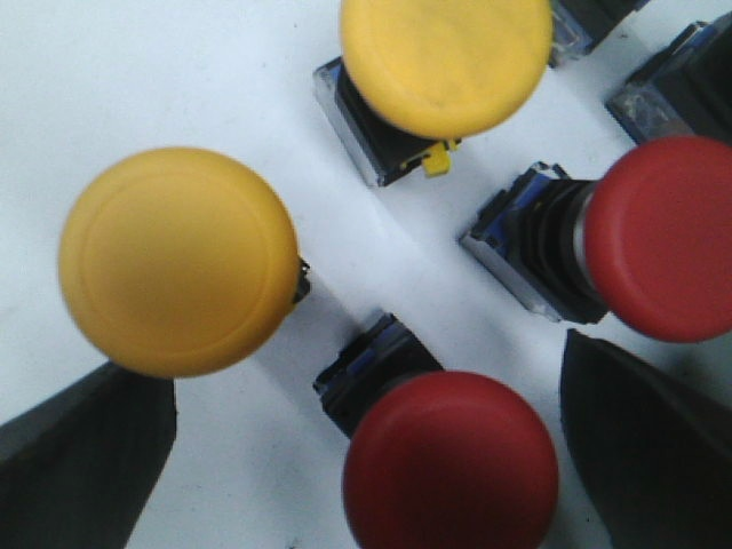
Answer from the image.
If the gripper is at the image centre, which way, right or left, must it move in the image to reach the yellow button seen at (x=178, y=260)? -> left
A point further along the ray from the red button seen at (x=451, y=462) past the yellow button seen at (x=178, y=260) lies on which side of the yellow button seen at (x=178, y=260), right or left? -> left
